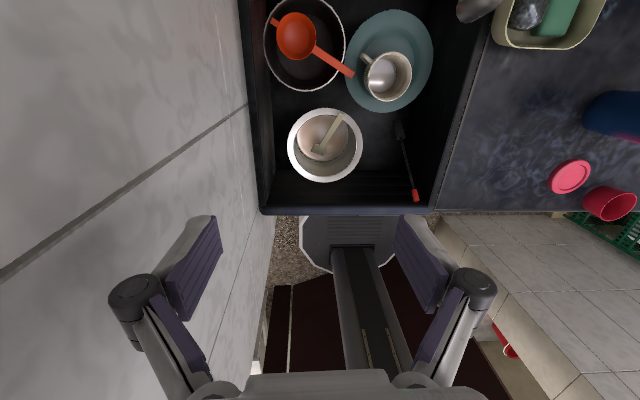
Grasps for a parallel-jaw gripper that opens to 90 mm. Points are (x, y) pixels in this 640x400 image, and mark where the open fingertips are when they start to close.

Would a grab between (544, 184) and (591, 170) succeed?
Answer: Yes

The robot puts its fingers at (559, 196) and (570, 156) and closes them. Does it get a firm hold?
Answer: Yes

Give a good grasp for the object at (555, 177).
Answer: [[550, 194], [586, 155]]

